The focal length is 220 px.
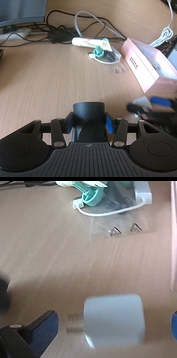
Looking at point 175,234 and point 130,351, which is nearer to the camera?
point 130,351

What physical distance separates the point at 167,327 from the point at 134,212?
164 millimetres

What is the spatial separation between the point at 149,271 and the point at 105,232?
7.9 cm

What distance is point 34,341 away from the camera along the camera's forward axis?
0.095 m

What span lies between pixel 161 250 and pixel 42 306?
133 mm

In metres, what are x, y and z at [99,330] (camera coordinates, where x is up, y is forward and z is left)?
(-0.043, 0.158, -0.007)

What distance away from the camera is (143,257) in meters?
0.226

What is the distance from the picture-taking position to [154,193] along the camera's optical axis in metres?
0.308

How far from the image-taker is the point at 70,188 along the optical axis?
0.354m

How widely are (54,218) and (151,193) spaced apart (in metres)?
0.143

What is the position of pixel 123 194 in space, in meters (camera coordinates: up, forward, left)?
(0.098, 0.286, -0.045)

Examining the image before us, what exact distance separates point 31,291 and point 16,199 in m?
0.211

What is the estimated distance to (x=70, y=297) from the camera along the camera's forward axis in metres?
0.208

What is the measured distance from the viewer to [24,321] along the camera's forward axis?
198 mm

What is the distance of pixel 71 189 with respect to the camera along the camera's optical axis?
1.154ft

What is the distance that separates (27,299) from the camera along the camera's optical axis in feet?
0.706

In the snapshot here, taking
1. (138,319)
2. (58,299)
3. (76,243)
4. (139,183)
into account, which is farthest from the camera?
(139,183)

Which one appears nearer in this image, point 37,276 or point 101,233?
point 37,276

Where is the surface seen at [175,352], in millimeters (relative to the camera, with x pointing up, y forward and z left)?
(-64, 155, -65)

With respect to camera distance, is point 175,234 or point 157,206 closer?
point 175,234

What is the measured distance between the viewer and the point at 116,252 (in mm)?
238

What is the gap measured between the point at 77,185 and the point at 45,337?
0.732 feet

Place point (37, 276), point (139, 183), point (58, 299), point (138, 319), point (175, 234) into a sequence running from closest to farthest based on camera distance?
point (138, 319)
point (175, 234)
point (58, 299)
point (37, 276)
point (139, 183)
